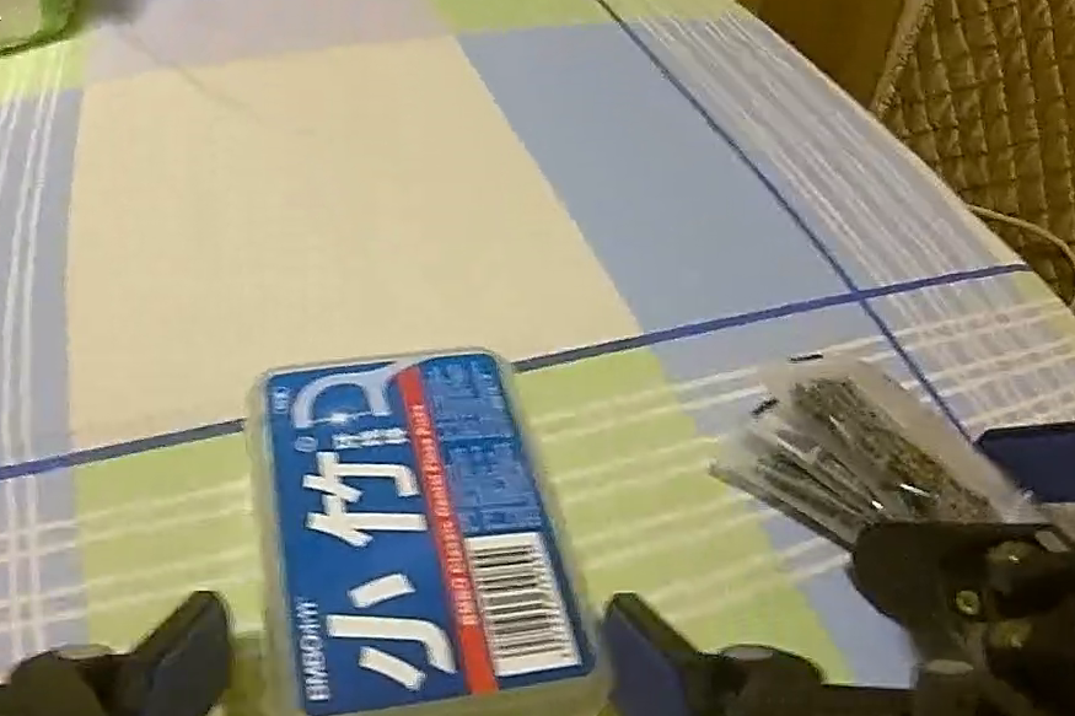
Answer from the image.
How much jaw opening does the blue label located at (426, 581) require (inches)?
1.7 inches
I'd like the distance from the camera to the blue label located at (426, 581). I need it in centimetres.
14.1 centimetres
